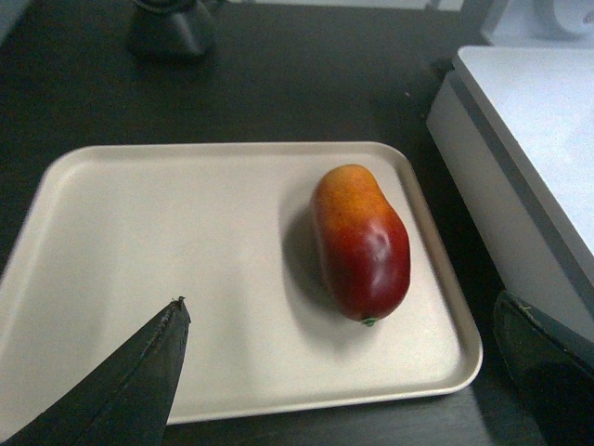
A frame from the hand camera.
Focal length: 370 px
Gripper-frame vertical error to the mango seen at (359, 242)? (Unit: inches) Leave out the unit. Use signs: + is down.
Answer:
1.9
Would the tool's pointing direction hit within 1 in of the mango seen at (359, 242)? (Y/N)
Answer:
N
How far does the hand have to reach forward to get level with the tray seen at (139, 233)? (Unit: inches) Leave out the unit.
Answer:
6.5
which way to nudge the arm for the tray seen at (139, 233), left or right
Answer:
left
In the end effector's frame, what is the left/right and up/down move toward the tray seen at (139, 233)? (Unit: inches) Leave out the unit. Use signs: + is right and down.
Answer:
-5.2, 2.9
